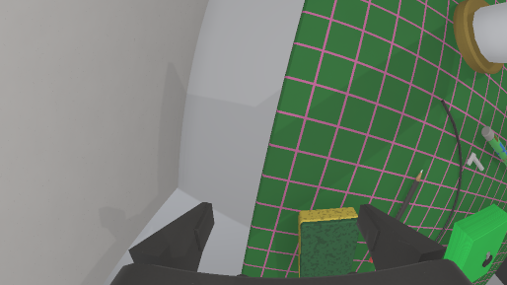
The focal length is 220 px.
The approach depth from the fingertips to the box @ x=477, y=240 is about 3.0 centimetres.
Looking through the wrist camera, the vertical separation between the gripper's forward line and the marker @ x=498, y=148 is 2.8 centimetres up.
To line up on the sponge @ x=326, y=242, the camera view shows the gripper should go down.
